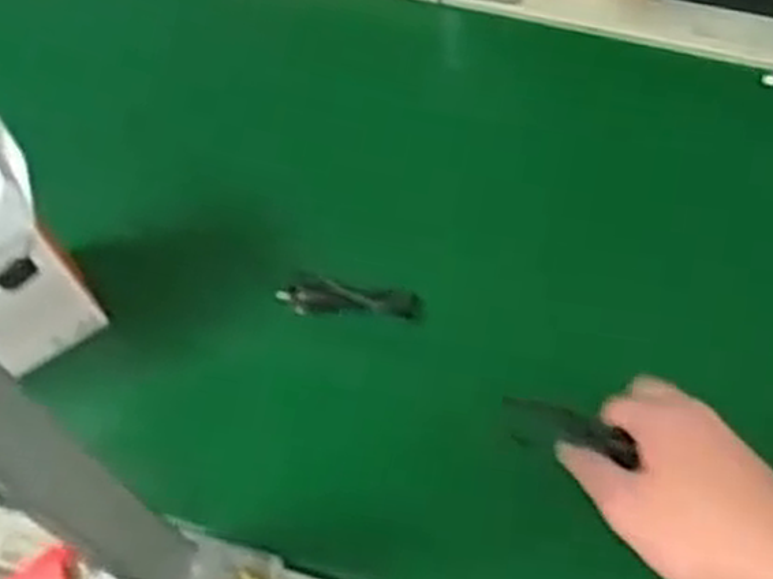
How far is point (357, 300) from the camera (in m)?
0.633
